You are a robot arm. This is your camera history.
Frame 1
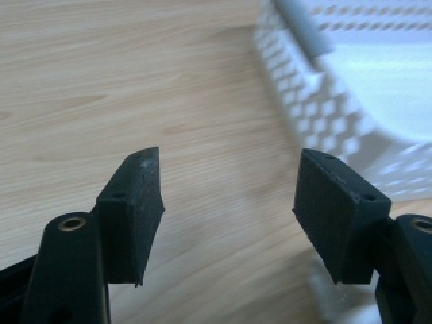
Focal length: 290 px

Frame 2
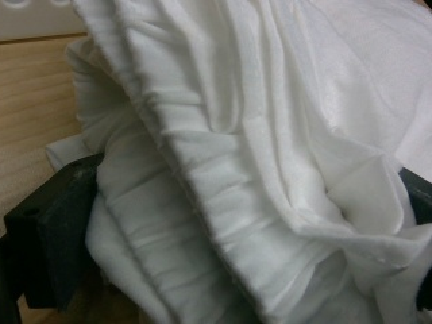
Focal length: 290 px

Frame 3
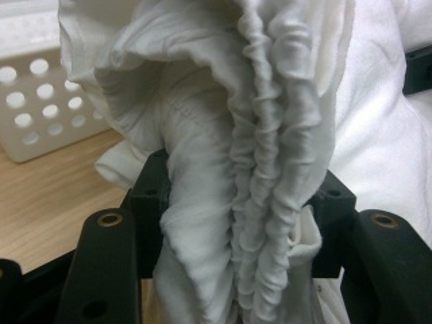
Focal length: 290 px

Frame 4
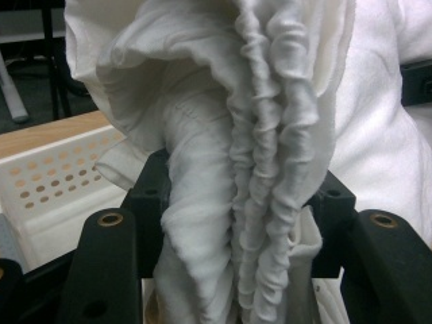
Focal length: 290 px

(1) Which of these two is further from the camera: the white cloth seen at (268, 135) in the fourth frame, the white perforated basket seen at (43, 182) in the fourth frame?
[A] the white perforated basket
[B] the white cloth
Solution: A
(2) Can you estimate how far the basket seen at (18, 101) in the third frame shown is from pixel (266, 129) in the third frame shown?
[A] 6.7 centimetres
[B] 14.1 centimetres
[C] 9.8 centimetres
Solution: B
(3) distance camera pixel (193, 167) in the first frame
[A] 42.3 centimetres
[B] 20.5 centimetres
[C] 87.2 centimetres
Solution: B
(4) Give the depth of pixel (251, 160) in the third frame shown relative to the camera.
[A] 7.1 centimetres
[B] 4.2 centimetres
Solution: A
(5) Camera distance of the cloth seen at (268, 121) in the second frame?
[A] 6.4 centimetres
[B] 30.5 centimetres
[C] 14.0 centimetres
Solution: A
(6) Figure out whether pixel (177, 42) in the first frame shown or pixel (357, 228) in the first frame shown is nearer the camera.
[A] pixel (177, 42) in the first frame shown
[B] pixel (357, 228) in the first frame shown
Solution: B
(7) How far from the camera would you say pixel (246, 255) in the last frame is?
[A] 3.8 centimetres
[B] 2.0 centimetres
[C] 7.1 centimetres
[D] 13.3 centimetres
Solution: C
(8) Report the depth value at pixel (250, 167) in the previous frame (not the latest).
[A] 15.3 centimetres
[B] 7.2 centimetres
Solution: B
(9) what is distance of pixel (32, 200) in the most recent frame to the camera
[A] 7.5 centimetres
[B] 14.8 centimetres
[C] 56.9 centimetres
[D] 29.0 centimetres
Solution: D
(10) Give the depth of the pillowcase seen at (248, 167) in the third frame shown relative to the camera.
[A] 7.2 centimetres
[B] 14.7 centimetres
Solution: A
